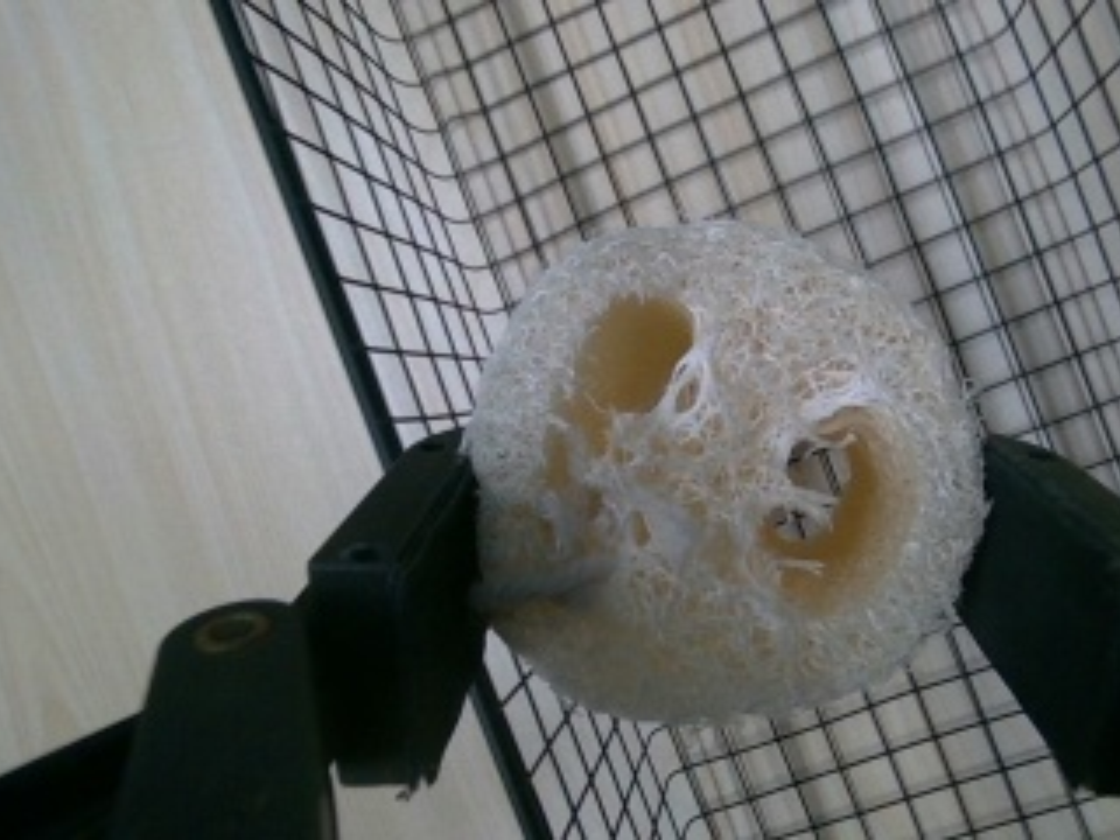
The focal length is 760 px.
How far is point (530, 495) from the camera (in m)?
0.07
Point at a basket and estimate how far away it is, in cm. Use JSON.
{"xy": [1044, 155], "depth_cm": 18.1}
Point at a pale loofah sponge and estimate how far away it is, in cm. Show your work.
Pixel: (715, 376)
Opposite edges: (483, 486), (979, 453)
Apparent size = √((979 - 483)² + (486 - 453)²) = 497 px
True size ≈ 5.1 cm
Depth = focal length · true size / apparent size = 760 · 5.1 / 497 = 7.8 cm
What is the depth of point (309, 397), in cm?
21.3
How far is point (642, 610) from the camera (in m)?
0.07
